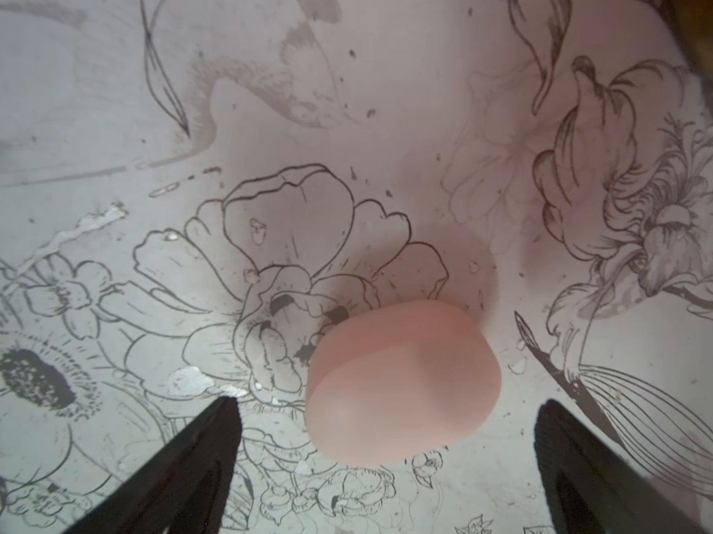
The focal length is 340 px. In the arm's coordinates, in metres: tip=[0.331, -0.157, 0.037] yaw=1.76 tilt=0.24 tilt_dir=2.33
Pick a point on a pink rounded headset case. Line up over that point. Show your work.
Pink rounded headset case: at (401, 381)
Spot straight below the gripper: (387, 406)
Error right in the image ≈ 0.004 m
Error up in the image ≈ 0.008 m
Image right, in the arm's axes = (cos(yaw), sin(yaw)) = (cos(1.76), sin(1.76)) = (-0.188, 0.982)
Image up, in the arm's axes = (-sin(yaw), cos(yaw)) = (-0.982, -0.188)
Move = error right * image right + error up * image up = 0.004 * (-0.188, 0.982) + 0.008 * (-0.982, -0.188) = (-0.009, 0.002) m
Target = tip + move = (0.331, -0.157) + (-0.009, 0.002) = (0.322, -0.155) m
Distance to move = sqrt((-0.009)^2 + 0.002^2) = 0.009 m
Lined up before moving (within 0.02 m)? 0.009 < 0.02, so yes
